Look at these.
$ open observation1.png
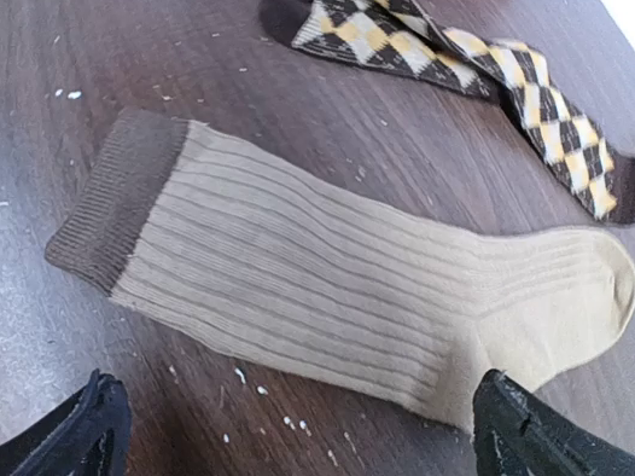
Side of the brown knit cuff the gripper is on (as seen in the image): right
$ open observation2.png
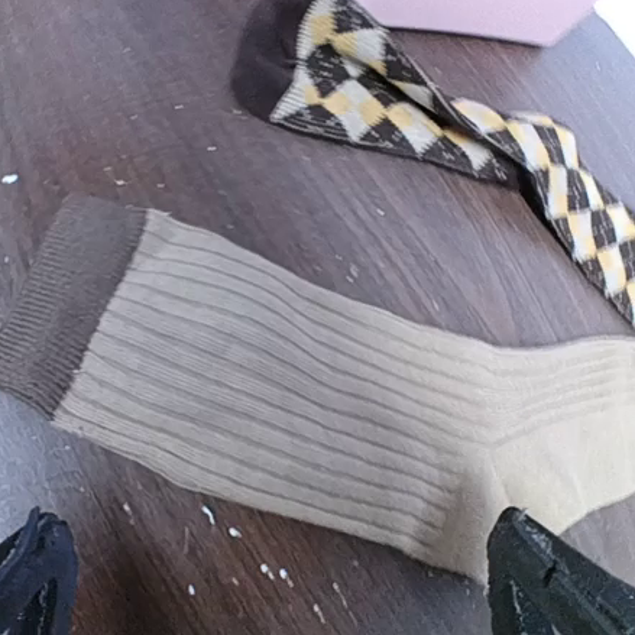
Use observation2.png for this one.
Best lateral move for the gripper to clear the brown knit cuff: right.
